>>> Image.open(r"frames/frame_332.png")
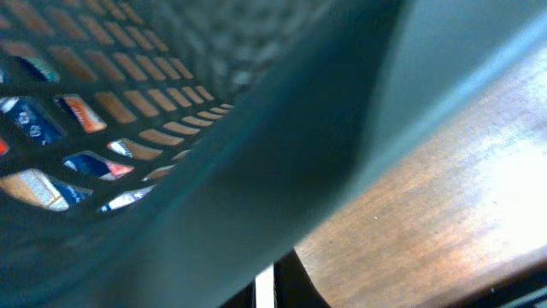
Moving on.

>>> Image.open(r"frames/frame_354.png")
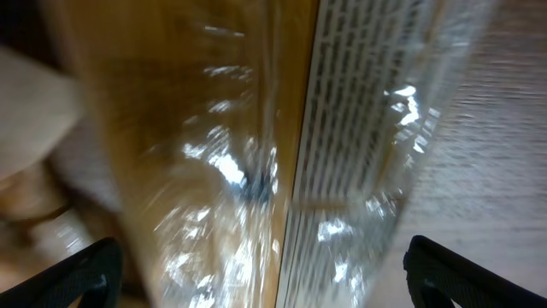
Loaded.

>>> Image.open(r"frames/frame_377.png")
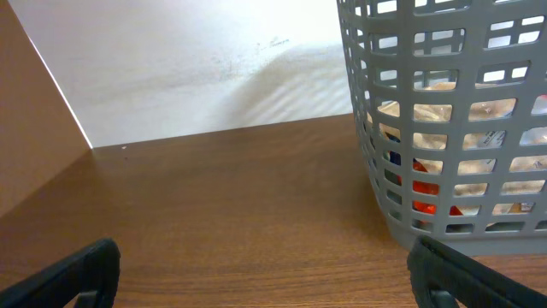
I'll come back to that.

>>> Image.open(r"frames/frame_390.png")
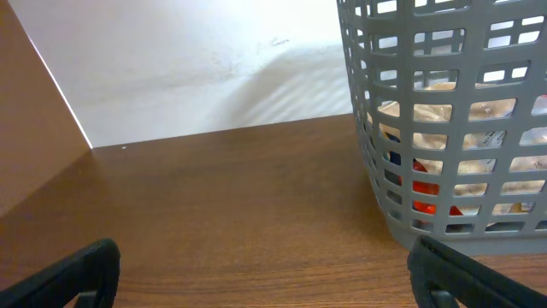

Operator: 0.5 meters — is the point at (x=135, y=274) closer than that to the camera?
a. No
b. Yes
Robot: b
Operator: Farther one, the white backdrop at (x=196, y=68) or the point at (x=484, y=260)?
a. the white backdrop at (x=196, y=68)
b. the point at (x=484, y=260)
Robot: a
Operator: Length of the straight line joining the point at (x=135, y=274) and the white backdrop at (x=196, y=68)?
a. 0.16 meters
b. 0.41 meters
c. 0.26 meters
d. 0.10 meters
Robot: b
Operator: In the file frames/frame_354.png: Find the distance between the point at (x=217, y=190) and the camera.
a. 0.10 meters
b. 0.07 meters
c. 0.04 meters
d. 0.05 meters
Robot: a
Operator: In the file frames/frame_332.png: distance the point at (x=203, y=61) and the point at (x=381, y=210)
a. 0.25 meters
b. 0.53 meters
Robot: a
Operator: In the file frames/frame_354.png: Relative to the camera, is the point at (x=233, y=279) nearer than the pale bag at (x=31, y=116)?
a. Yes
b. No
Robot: b
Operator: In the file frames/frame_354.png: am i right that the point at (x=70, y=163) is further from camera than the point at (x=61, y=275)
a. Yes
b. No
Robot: a
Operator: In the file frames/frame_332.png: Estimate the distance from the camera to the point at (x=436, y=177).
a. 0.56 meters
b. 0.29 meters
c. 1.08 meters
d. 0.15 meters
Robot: b
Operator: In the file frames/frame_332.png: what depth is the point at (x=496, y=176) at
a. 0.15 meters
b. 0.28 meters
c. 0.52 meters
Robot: b
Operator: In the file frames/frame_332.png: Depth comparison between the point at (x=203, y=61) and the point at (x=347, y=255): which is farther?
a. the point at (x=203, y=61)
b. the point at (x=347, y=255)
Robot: b
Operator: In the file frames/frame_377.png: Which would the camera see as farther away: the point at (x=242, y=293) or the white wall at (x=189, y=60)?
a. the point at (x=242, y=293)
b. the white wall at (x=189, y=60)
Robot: b
